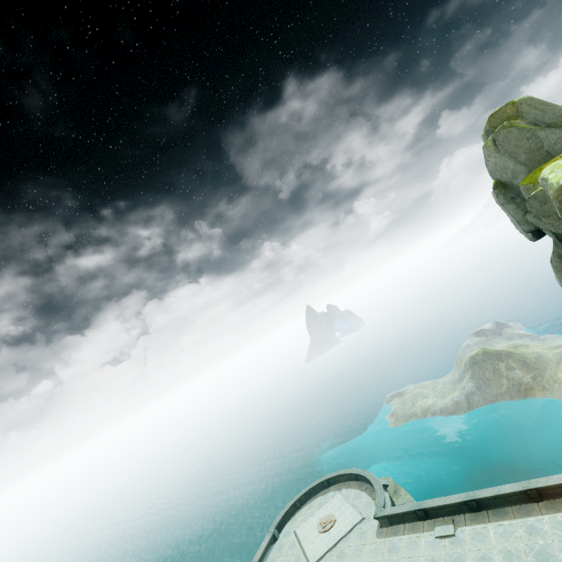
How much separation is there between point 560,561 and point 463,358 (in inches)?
2095

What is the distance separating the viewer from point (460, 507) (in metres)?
20.4

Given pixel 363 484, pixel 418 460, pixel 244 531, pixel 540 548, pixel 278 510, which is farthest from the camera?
pixel 244 531

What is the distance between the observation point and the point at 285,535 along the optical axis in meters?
28.6

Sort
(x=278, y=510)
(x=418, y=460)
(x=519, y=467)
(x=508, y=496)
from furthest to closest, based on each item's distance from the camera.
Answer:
(x=278, y=510)
(x=418, y=460)
(x=519, y=467)
(x=508, y=496)

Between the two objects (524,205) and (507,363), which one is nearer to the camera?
(524,205)

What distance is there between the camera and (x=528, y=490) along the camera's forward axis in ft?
60.1

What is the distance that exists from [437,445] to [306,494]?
29997mm

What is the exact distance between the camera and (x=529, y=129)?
480 inches

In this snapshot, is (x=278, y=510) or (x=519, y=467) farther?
(x=278, y=510)

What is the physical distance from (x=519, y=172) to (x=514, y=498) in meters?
20.2

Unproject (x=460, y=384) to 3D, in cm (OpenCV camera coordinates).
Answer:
(3477, 2016, 5650)

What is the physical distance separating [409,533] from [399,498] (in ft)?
57.9

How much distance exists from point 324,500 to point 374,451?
32.9 meters

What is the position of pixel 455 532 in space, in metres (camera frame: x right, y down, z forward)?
(11.53, 16.61, 19.31)

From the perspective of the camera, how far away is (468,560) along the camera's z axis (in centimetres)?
1729

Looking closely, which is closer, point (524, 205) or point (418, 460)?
point (524, 205)

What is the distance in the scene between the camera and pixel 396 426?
5793 cm

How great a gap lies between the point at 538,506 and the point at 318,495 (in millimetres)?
20418

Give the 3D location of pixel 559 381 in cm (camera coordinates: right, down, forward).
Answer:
(3995, 1436, 4174)

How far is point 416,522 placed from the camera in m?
21.7

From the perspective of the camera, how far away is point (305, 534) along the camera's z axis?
88.8 feet

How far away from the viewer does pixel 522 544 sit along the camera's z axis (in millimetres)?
16504
